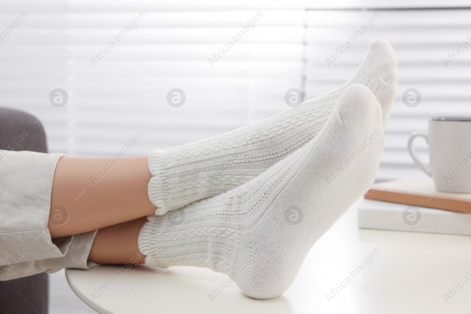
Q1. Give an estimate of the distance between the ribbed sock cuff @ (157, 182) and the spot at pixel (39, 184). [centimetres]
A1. 12.4 centimetres

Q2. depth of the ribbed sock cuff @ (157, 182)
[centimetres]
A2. 55.5 centimetres

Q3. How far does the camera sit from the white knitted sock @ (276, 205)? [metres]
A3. 0.510 metres

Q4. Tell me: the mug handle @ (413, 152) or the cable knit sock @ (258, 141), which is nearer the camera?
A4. the cable knit sock

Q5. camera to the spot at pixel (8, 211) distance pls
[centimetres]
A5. 54.4 centimetres

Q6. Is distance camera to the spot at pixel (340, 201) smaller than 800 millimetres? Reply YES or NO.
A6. YES

